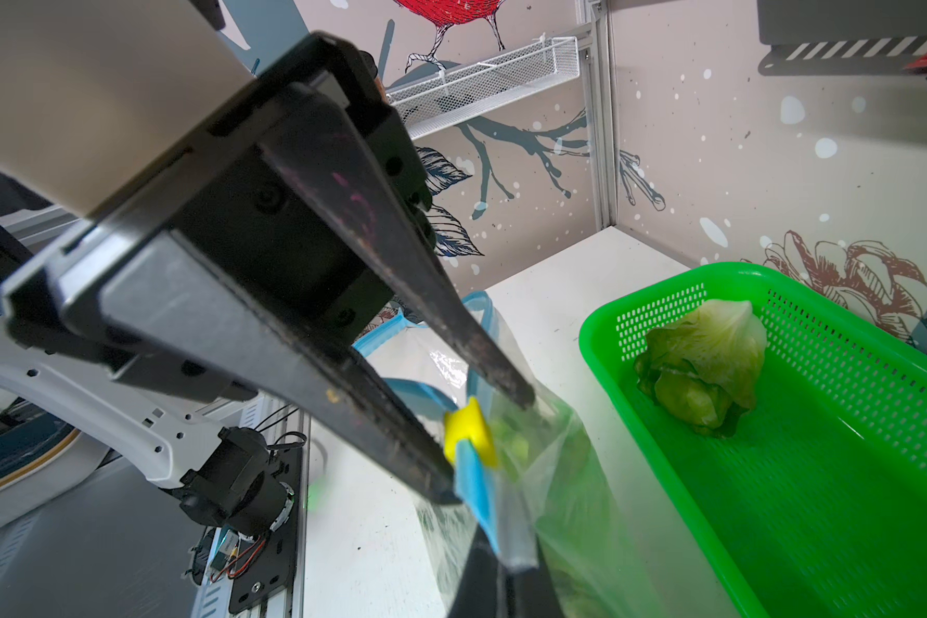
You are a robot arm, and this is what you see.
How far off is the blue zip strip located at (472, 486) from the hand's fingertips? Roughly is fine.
3 centimeters
